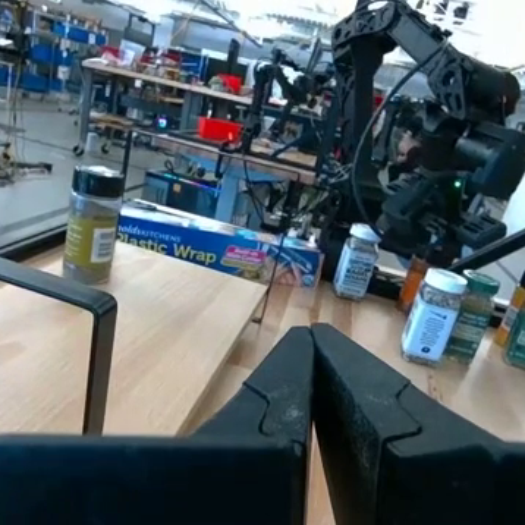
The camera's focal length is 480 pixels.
From the image, the width of the white-lidded jar located at [436, 310] is estimated at 1.9 inches.
In camera coordinates, the blue box located at [236, 251] has a depth of 26.8 inches.
The actual distance between the blue box located at [236, 251] and the white-lidded jar located at [436, 310] is close to 11.1 inches.
